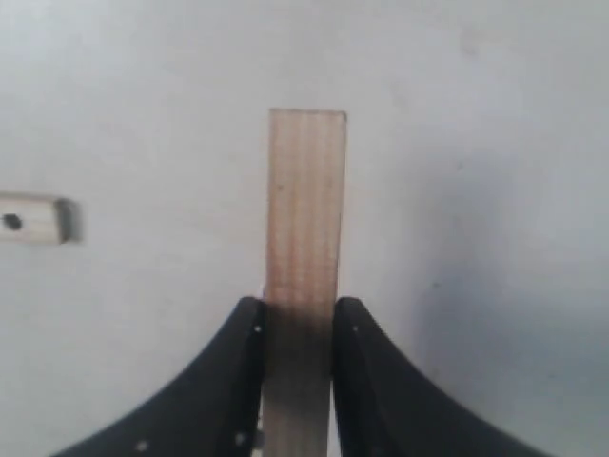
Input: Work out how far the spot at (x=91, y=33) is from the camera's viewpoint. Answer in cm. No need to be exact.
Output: 16 cm.
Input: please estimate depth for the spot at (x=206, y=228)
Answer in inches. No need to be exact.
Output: 7 in.
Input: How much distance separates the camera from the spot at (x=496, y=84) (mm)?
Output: 149 mm.
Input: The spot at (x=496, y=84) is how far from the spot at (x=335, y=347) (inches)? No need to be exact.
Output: 4 in.
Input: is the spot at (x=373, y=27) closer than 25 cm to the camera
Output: Yes.
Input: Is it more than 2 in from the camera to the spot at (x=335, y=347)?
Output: Yes.
